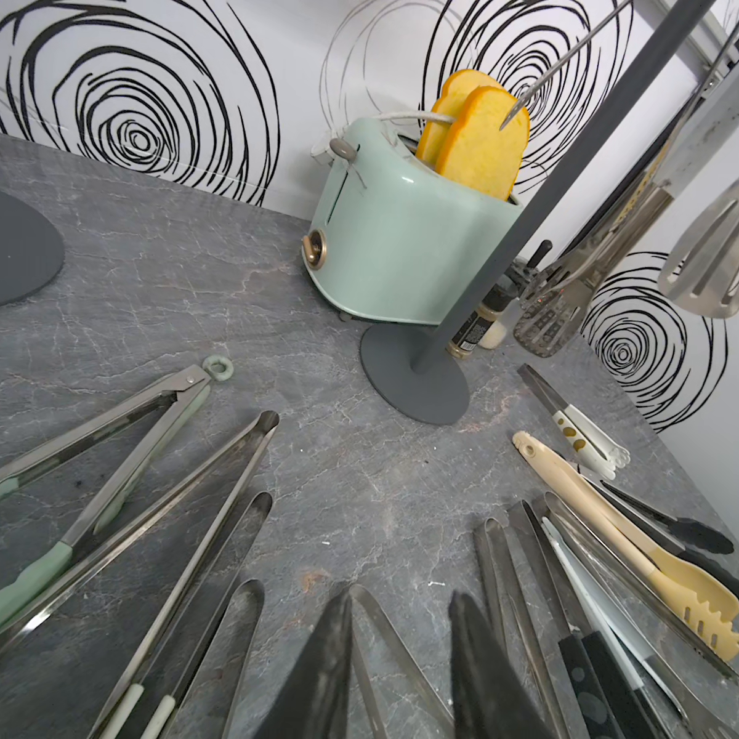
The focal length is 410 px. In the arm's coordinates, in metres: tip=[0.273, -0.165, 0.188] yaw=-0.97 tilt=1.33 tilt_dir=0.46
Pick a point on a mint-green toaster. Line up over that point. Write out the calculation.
Mint-green toaster: pixel (404, 237)
Spot straight below the gripper: (215, 735)
Offset right in the image ~ 0.044 m
Offset up in the image ~ 0.338 m
Image right, in the arm's axes = (cos(yaw), sin(yaw)) = (cos(-0.97), sin(-0.97)) = (0.565, -0.825)
Image up, in the arm's axes = (-sin(yaw), cos(yaw)) = (0.825, 0.565)
Move = offset right * image right + offset up * image up = 0.044 * (0.565, -0.825) + 0.338 * (0.825, 0.565) = (0.304, 0.155) m
Target = tip + move = (0.273, -0.165) + (0.304, 0.155) = (0.577, -0.010) m
Length of the move = sqrt(0.304**2 + 0.155**2) = 0.341 m
Lined up before moving (within 0.02 m)? 0.341 >= 0.02, so no
